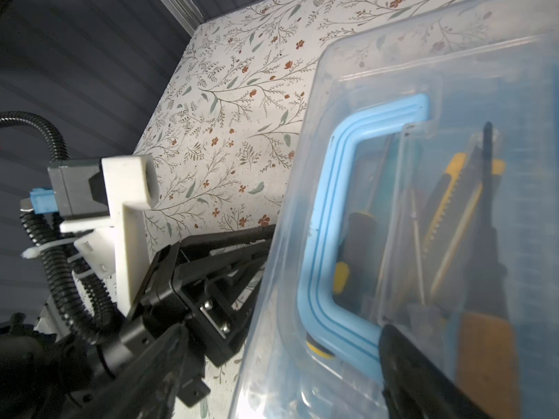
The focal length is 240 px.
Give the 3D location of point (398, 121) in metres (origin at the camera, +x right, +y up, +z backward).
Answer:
(0.065, 0.045, -0.125)

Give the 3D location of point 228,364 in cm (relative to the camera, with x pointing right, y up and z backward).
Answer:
(-5.7, -16.2, -26.8)

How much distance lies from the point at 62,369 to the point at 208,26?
70.9 cm

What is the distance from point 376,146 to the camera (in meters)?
0.132

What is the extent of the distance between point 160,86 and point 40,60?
0.238 m

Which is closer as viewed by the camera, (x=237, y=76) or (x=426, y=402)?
(x=426, y=402)

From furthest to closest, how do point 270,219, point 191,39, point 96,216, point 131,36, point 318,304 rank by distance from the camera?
point 191,39
point 131,36
point 270,219
point 96,216
point 318,304

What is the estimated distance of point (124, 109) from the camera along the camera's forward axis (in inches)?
23.26

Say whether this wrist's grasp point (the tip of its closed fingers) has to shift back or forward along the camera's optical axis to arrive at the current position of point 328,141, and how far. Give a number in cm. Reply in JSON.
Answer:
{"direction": "forward", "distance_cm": 5.2}

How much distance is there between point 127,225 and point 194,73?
53.3 cm

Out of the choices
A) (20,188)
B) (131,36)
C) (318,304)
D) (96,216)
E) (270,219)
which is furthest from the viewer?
(131,36)

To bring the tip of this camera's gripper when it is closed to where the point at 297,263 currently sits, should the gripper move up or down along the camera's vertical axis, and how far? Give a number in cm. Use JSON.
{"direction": "up", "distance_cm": 2.0}

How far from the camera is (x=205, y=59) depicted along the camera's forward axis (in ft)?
1.804

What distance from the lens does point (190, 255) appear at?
191 mm

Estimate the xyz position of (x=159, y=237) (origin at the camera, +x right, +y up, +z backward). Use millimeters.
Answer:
(-206, -45, -411)

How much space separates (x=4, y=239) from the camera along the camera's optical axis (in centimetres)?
47.6

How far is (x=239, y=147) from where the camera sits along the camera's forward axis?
383 millimetres

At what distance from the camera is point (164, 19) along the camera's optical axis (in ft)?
2.063

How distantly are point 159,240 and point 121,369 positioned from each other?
286 mm

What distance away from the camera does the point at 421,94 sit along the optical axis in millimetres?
122

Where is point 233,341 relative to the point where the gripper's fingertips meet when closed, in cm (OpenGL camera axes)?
(-3.1, -3.4, -6.3)

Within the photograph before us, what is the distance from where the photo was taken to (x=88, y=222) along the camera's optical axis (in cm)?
13.4

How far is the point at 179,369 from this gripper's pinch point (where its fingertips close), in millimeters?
40

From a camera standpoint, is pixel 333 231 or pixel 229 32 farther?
pixel 229 32

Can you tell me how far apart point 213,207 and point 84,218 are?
9.10 inches

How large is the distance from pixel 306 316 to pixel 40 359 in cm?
15.5

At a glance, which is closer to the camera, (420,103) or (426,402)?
(426,402)
